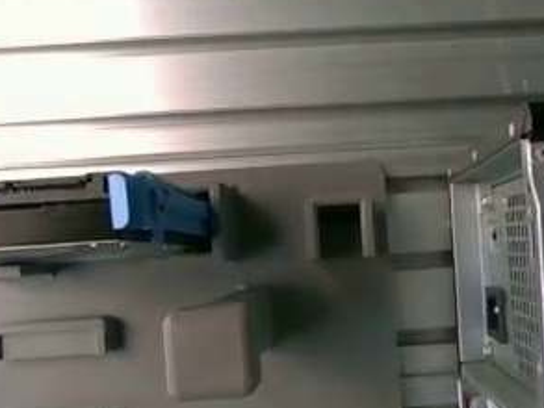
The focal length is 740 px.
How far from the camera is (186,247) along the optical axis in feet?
1.045

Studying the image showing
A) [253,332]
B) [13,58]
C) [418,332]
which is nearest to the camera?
[253,332]

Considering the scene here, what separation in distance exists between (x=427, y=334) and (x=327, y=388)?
58 millimetres

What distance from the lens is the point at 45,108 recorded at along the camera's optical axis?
1.306 feet

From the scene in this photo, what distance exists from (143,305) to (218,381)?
15.0 cm

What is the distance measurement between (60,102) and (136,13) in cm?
6.1

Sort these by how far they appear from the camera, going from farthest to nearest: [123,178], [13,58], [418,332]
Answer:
[13,58], [418,332], [123,178]

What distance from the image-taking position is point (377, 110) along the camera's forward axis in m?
0.380

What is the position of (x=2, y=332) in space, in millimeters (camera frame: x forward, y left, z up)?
(375, 130, -63)

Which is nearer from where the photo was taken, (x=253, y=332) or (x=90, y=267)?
(x=253, y=332)

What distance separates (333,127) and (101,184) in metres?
0.174

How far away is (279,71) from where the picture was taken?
386 mm

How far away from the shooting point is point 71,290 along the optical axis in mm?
383

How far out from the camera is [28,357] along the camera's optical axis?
1.234 ft

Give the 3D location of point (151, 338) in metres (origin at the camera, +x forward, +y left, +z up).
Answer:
(0.377, 0.060, -0.068)

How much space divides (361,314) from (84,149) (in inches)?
6.55

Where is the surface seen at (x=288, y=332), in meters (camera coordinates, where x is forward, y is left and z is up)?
(0.372, -0.009, -0.065)

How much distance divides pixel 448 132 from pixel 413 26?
0.059 metres

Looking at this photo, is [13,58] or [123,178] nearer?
[123,178]

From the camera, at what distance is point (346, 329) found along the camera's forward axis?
37.0 centimetres

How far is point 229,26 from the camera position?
390 mm

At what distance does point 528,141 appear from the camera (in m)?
0.210

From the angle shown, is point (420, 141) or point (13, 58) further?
point (13, 58)
